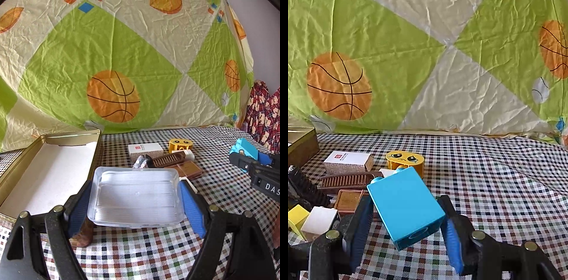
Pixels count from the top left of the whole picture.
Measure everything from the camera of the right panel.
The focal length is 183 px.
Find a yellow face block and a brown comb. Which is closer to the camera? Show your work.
Yellow face block: at (404, 162), depth ≈ 27.8 cm
Brown comb: at (348, 181), depth ≈ 24.6 cm
Comparison: 24.6 < 27.8
Closer: brown comb
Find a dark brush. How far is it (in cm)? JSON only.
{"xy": [304, 188], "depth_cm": 19.6}
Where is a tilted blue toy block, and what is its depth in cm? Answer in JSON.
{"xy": [406, 206], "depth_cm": 9.6}
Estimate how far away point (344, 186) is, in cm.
24.0
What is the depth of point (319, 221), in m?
0.168
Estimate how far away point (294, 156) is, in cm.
29.7
